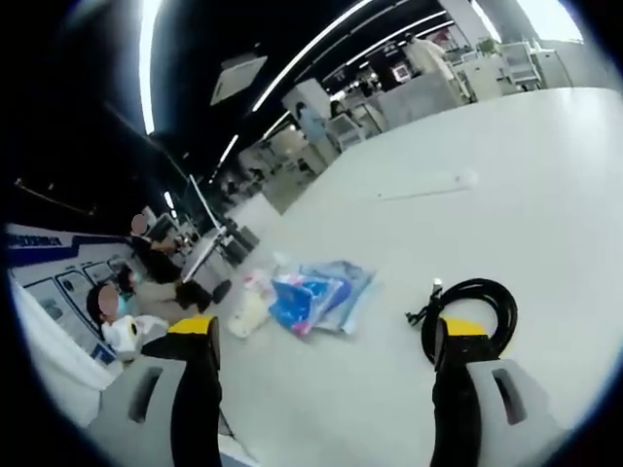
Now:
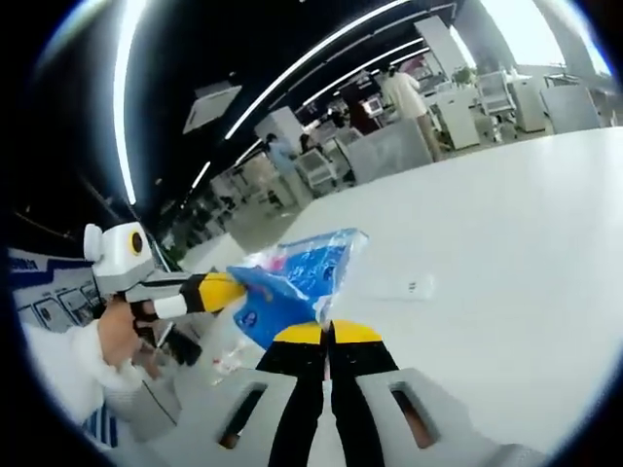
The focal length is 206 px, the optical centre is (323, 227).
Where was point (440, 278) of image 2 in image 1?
[482, 171]
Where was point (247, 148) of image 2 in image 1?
[275, 121]
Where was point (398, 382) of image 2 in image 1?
on the gripper
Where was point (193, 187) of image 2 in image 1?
[221, 161]
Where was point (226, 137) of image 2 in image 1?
[253, 109]
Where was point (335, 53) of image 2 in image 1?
[359, 25]
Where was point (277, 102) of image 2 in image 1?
[303, 74]
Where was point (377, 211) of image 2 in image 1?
[413, 140]
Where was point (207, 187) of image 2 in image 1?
[235, 160]
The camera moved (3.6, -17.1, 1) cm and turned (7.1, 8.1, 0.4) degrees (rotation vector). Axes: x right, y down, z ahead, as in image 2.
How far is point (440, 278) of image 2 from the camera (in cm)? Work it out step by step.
Same point in image 1: (482, 171)
Lens distortion: too large to triangulate
Depth by eye ≈ 34.4 cm
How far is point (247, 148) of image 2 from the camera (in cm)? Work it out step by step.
Same point in image 1: (275, 121)
Lens distortion: too large to triangulate
Depth by eye ≈ 477.1 cm
